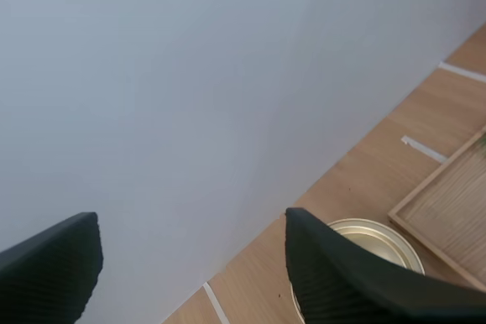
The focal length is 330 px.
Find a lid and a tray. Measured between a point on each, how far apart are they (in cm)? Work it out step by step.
Lid: pixel (373, 236), depth ~ 44.1 cm
Tray: pixel (452, 211), depth ~ 46.2 cm
Gap across the image ~ 12.6 cm
Depth gap = 46.2 - 44.1 = 2.1 cm
Total distance = sqrt(gap across the image**2 + depth gap**2) = sqrt(12.6**2 + 2.1**2) = 12.8 cm
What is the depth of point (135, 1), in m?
0.324
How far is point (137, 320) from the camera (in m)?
0.575
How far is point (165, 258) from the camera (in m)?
0.529
